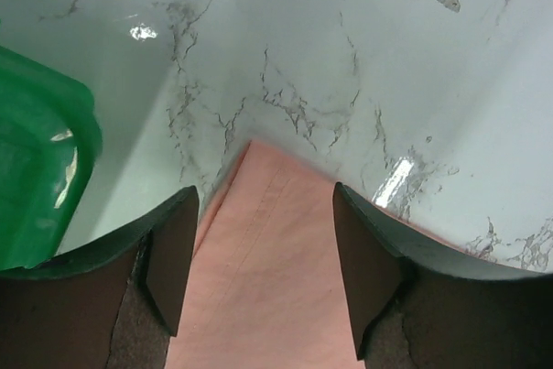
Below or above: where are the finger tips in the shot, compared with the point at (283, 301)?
above
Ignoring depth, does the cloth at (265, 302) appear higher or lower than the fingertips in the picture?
lower
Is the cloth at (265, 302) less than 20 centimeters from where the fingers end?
yes
